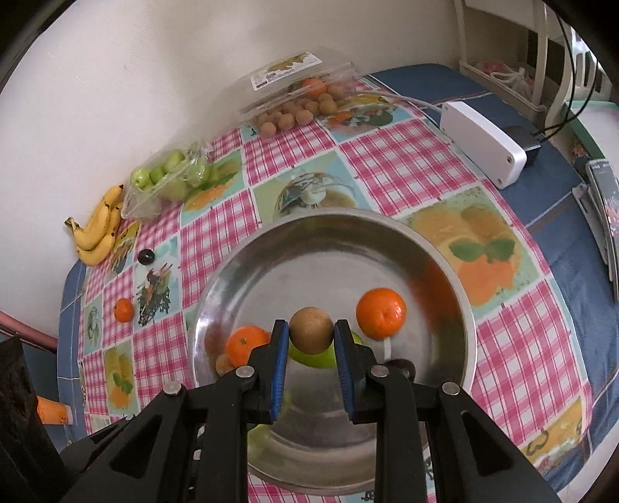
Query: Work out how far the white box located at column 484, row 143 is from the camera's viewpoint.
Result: The camera is 175 millimetres from the white box located at column 484, row 143.
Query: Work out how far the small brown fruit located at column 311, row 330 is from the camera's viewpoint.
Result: The camera is 122 millimetres from the small brown fruit located at column 311, row 330.
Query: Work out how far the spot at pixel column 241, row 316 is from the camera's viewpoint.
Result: The camera is 222 millimetres from the spot at pixel column 241, row 316.
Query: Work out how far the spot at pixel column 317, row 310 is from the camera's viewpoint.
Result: The camera is 130 millimetres from the spot at pixel column 317, row 310.
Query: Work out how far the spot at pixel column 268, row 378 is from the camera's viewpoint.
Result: The camera is 78 millimetres from the spot at pixel column 268, row 378.
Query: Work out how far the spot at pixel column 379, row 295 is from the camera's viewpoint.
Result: The camera is 161 millimetres from the spot at pixel column 379, row 295.
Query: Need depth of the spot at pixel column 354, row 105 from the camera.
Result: Looks like 306 millimetres.
